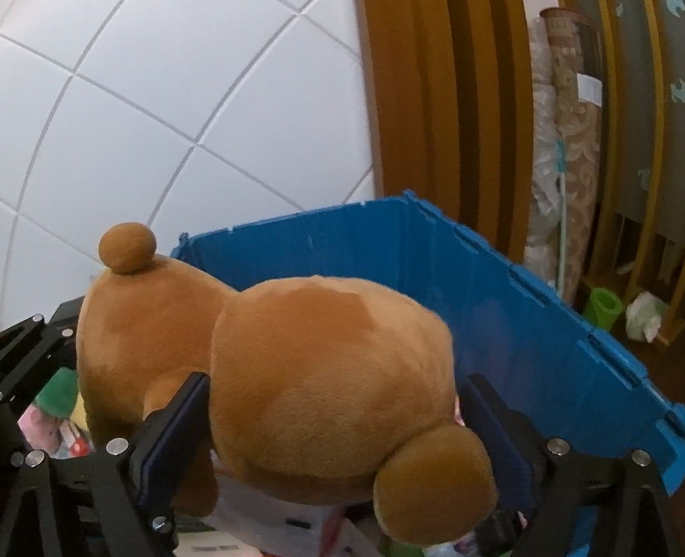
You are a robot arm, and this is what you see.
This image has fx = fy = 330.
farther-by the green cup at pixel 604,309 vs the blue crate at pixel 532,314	25.0 inches
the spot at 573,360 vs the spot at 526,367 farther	the spot at 526,367
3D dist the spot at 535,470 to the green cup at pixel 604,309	49.0 inches
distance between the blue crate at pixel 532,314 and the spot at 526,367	2.2 inches
